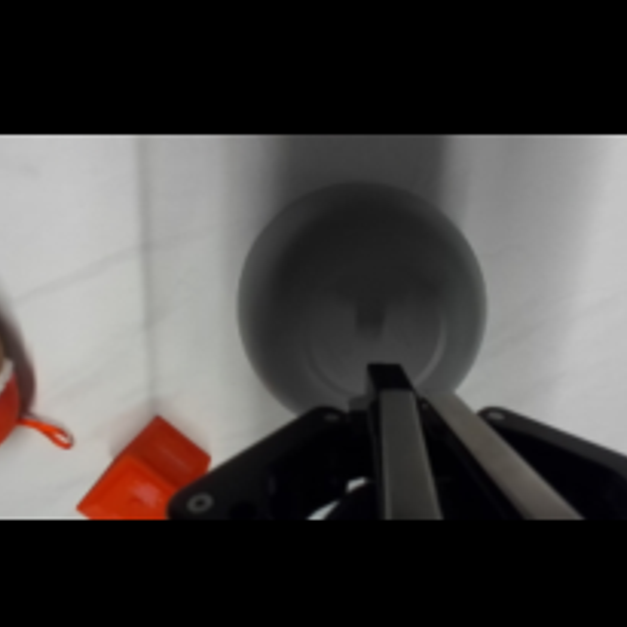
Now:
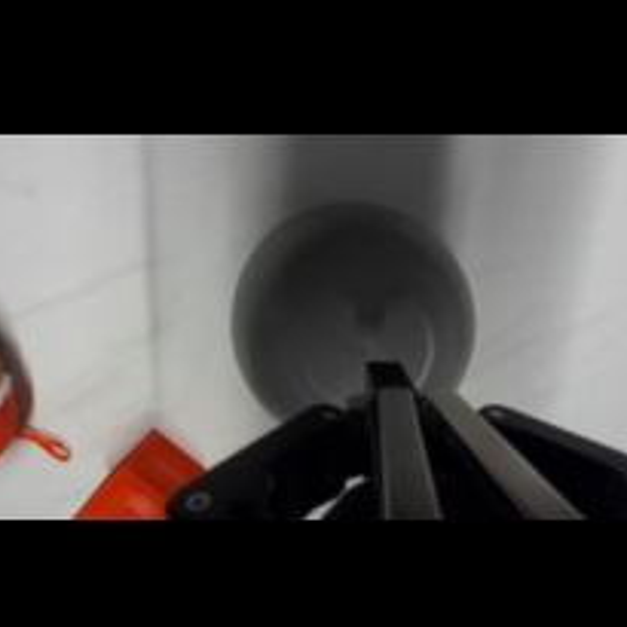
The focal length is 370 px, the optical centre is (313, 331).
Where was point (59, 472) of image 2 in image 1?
[62, 459]
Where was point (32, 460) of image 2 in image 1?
[34, 447]
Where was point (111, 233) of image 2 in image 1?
[113, 216]
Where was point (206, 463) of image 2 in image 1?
[212, 451]
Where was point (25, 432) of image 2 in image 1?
[28, 419]
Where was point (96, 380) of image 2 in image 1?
[99, 367]
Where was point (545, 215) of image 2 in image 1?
[557, 198]
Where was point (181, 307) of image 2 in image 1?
[186, 292]
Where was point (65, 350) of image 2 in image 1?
[67, 335]
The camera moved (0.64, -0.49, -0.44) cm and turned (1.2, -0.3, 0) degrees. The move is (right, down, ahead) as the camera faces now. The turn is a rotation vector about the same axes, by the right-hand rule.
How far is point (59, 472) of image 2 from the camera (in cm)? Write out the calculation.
Same point in image 1: (62, 459)
Lens distortion: small
With the camera's turn undone = (62, 459) rotated by (-1.2, 0.3, 0) degrees = (63, 467)
Shift in y = 467 - 472 = -5 px, too small to triangulate
Depth ≈ 29.8 cm
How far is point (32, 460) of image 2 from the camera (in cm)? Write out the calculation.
Same point in image 1: (34, 447)
Lens distortion: small
With the camera's turn undone = (34, 447) rotated by (-1.2, 0.3, 0) degrees = (35, 455)
Shift in y = 455 - 460 = -5 px, too small to triangulate
Depth ≈ 29.4 cm
